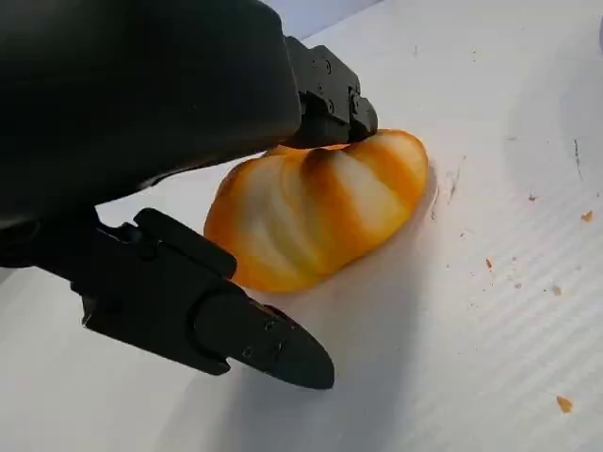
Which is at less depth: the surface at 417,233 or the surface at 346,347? The surface at 346,347
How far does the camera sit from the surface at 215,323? Around 9.1cm
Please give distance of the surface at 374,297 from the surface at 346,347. Around 2.3cm
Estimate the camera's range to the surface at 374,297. Around 14.4cm
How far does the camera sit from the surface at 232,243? Around 14.8cm
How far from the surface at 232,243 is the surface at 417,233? Around 7.7cm
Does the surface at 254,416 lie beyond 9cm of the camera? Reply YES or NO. YES
